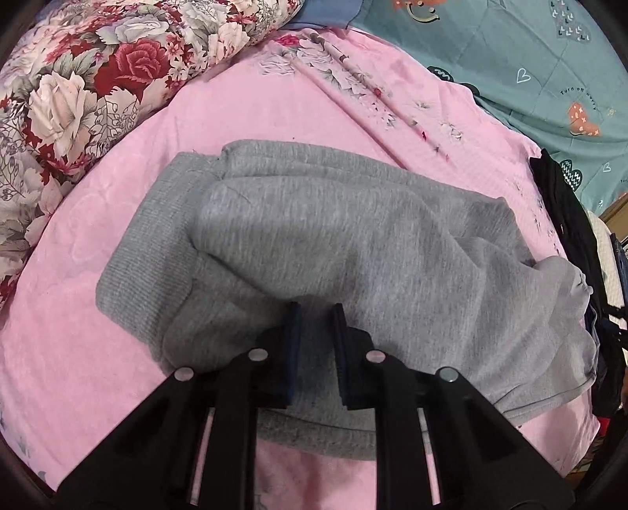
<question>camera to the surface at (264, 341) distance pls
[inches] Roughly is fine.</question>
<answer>3</answer>
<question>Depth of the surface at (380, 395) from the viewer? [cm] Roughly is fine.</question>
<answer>6</answer>
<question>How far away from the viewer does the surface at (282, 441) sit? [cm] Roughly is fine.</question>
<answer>9</answer>
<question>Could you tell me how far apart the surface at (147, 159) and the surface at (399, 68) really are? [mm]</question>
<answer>447</answer>
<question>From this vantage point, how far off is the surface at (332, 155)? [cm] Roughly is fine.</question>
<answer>17</answer>
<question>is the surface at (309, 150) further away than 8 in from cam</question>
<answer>no</answer>
